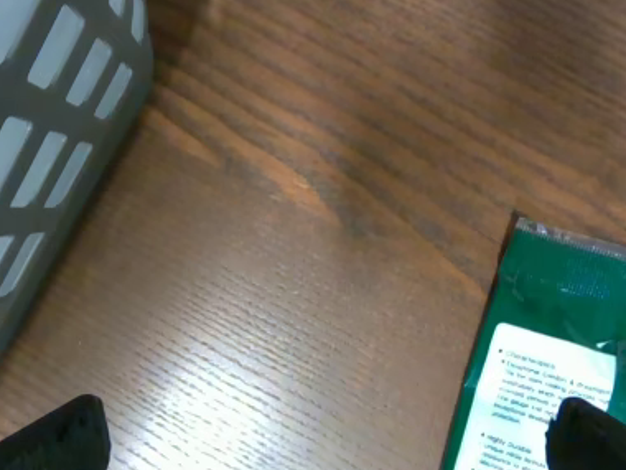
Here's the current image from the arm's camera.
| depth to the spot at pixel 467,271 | 0.230 metres |
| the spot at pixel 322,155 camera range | 0.236 metres |
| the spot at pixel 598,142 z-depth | 0.228 metres |
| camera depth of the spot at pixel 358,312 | 0.233 metres |
